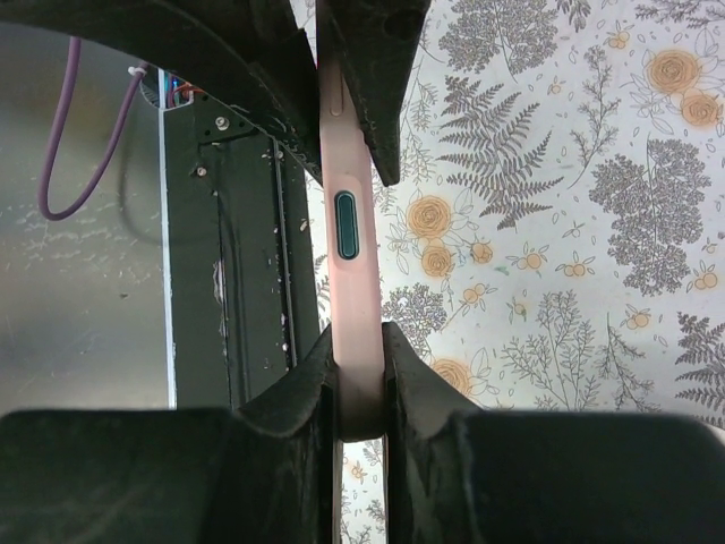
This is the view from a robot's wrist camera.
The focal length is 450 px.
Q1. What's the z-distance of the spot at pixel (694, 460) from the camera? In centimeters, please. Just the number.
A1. 3.1

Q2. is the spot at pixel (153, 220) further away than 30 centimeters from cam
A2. yes

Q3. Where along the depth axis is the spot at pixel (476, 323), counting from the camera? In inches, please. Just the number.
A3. 15.0

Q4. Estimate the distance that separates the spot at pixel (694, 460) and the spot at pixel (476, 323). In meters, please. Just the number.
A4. 0.358

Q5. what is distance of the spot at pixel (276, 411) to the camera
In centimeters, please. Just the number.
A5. 7.6

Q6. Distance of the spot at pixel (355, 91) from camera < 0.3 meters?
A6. yes

